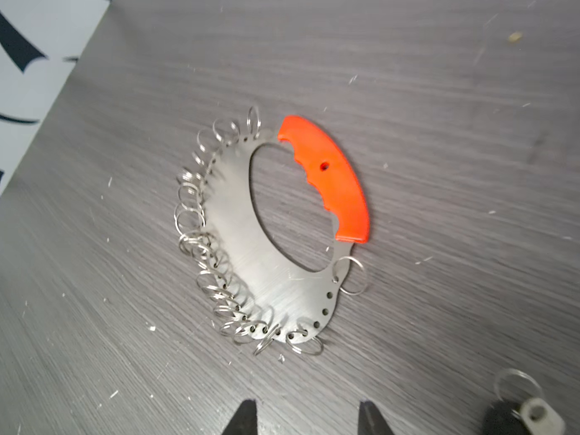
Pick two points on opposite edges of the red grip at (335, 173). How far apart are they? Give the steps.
Actual span ≈ 2.7 cm
Edge pixels: (314, 186), (350, 165)
Span in pixels = √((350 - 314)² + (186 - 165)²) = 42 px
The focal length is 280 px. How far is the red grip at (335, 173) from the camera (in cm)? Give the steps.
Depth = focal length × actual span / span in pixels = 280 × 2.7 / 42 = 18.0 cm
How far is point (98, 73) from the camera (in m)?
0.39
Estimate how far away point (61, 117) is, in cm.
40.1
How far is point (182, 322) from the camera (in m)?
0.22
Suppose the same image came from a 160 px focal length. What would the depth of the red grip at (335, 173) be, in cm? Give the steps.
Depth = focal length × actual span / span in pixels = 160 × 2.7 / 42 = 10.3 cm
